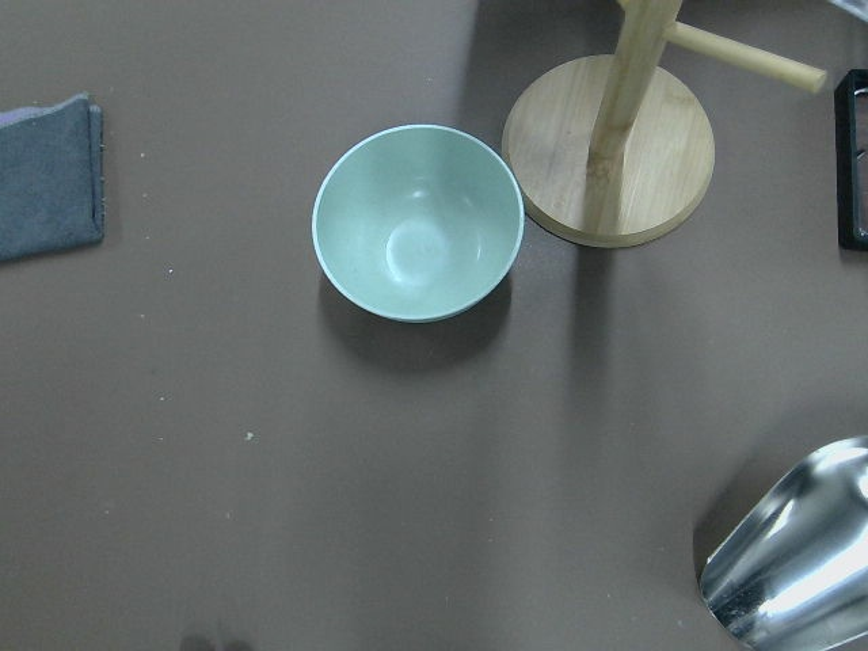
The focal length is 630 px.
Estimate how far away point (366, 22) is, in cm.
50.1
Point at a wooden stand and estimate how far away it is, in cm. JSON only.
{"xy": [610, 139], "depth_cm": 41.8}
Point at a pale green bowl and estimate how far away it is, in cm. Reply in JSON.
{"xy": [421, 213], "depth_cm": 44.0}
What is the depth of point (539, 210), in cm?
43.8
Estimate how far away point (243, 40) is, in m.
0.51
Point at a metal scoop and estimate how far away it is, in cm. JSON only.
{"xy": [784, 582], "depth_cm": 35.9}
